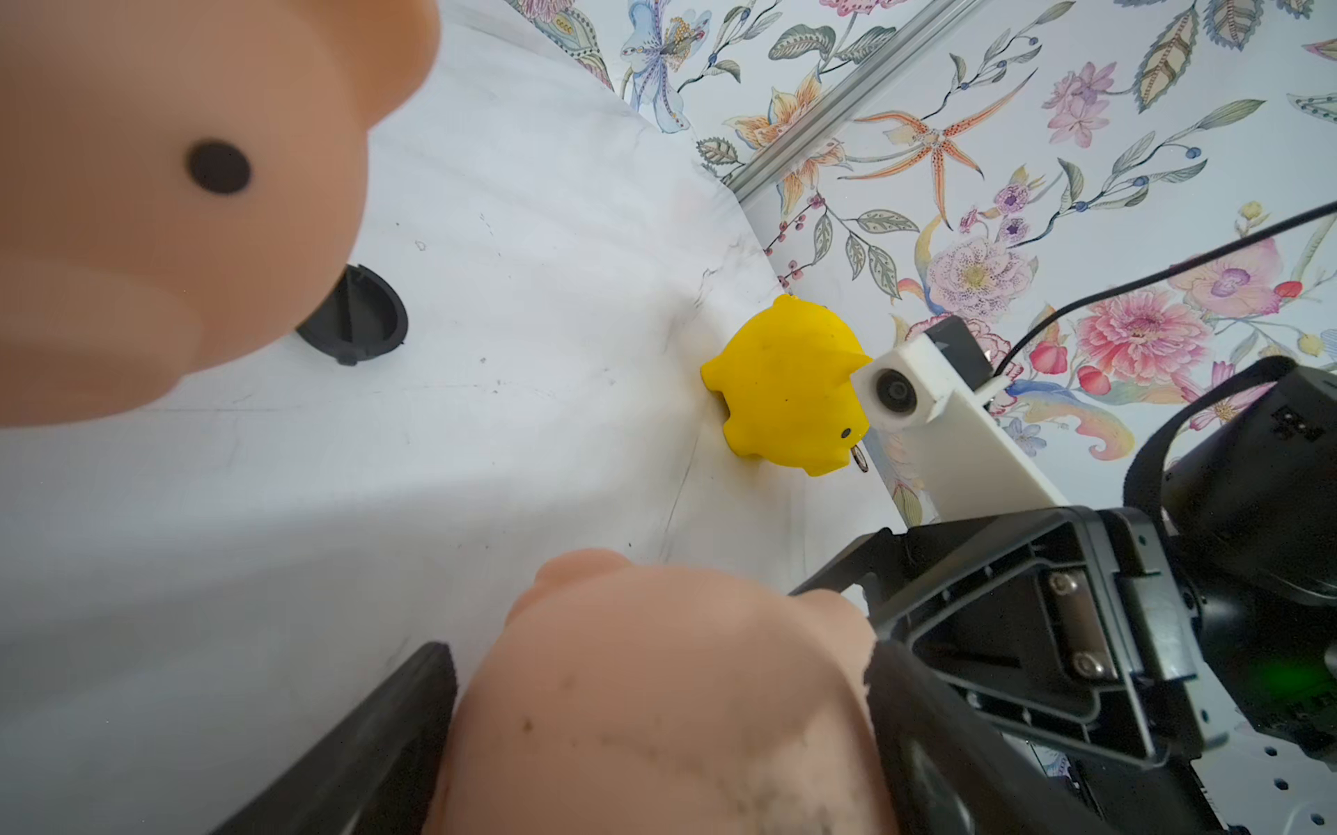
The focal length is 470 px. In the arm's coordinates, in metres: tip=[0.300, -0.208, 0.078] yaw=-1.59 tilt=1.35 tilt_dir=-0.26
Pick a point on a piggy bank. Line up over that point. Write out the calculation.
Piggy bank: pixel (661, 705)
Going straight down, the gripper lands at: (663, 671)
Offset right in the image ≈ -0.017 m
Offset up in the image ≈ -0.011 m
Image right, in the arm's axes = (cos(yaw), sin(yaw)) = (cos(-1.59), sin(-1.59)) = (-0.019, -1.000)
Image up, in the arm's axes = (-sin(yaw), cos(yaw)) = (1.000, -0.019)
Move = offset right · image right + offset up · image up = -0.017 · (-0.019, -1.000) + (-0.011) · (1.000, -0.019) = (-0.011, 0.017) m
Goal = tip + move = (0.300, -0.208) + (-0.011, 0.017) = (0.289, -0.191) m
Length of the move = √((-0.011)² + 0.017²) = 0.02025 m
Already lined up (within 0.02 m)? 0.02025 ≥ 0.02, so no
